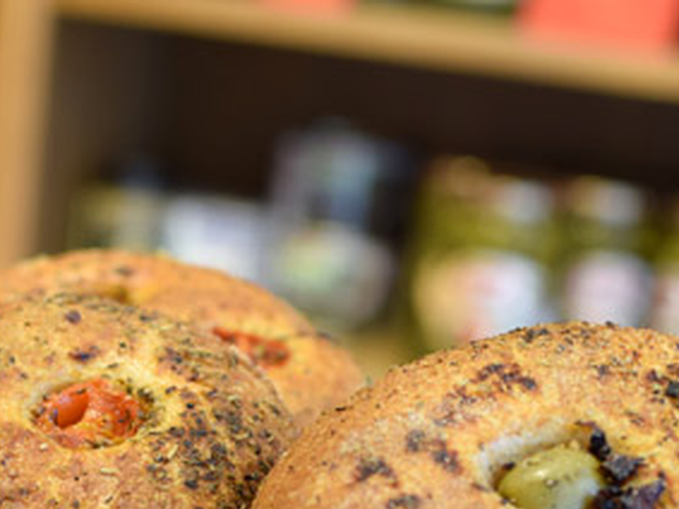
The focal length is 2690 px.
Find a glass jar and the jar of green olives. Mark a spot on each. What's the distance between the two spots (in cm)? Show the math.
Glass jar: at (334, 222), depth ≈ 150.6 cm
Jar of green olives: at (478, 253), depth ≈ 144.7 cm
Difference across the image ≈ 8.1 cm
Depth difference = 150.6 - 144.7 = 5.9 cm
Straight-line distance = √(difference across the image² + depth difference²) = √(8.1² + 5.9²) = 10.0 cm
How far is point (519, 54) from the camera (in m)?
1.360
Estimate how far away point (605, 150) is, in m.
1.582
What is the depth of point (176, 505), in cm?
72.0
